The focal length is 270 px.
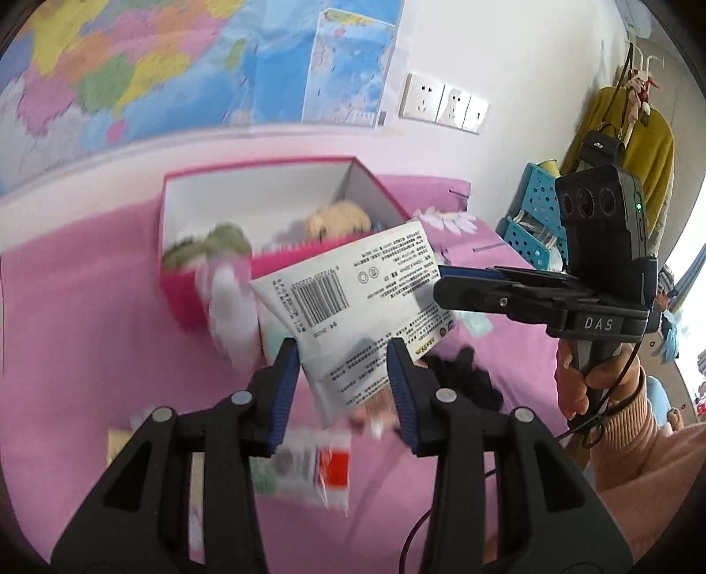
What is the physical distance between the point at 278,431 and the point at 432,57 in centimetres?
53.9

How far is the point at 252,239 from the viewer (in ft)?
1.214

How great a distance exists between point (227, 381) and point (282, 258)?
0.425ft

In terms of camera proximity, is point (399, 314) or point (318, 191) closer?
point (399, 314)

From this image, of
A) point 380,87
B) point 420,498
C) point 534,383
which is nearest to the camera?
point 420,498

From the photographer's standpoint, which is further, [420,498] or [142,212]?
[142,212]

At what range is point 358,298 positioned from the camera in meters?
0.126

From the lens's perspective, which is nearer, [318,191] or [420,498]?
[420,498]

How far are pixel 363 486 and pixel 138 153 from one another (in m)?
0.468

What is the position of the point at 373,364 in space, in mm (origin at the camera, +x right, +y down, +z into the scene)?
(14, 39, 120)

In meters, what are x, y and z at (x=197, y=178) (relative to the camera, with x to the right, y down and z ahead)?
(-0.190, -0.133, 0.301)

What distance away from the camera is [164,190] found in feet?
0.860

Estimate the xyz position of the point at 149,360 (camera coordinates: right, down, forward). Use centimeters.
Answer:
(-20.1, 8.3, 22.2)

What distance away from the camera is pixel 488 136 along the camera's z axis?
20.65 inches

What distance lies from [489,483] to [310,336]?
26.1 centimetres

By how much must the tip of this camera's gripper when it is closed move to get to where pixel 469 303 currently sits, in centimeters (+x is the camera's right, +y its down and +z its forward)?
(7.1, -2.2, 0.8)

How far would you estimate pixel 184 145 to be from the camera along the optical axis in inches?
11.68

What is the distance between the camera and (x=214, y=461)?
0.160 feet

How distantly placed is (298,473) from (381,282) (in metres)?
0.169

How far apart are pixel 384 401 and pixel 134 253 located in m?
0.385

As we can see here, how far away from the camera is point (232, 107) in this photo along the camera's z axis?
11.44 inches

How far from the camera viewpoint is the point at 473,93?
42.1 centimetres

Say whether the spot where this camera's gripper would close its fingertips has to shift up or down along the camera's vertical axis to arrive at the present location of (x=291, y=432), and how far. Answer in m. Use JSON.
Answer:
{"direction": "down", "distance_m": 0.098}

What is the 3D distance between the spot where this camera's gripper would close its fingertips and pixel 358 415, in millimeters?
131

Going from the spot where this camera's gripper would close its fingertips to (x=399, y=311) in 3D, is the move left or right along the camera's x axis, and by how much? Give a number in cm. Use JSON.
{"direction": "right", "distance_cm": 2.9}

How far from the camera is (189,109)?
0.259 m

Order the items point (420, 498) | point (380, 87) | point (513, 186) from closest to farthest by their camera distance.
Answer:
point (420, 498), point (380, 87), point (513, 186)
